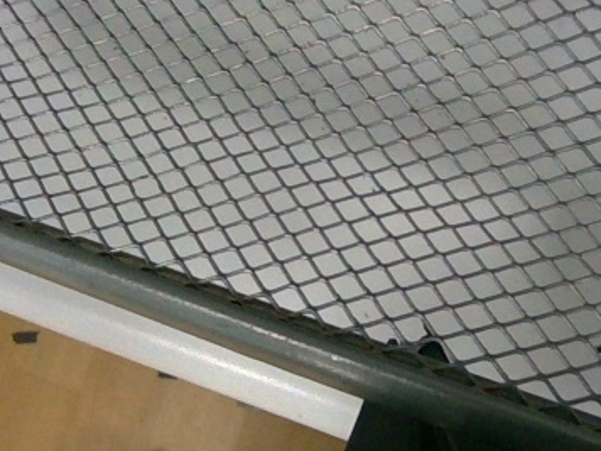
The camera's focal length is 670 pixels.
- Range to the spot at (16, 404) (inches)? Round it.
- 37 inches
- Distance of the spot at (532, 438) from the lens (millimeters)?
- 79 millimeters
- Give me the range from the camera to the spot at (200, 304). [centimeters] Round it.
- 8 centimeters
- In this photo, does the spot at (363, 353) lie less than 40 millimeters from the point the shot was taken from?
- no
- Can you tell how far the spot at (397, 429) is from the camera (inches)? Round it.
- 3 inches
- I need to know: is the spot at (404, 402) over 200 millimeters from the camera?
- no
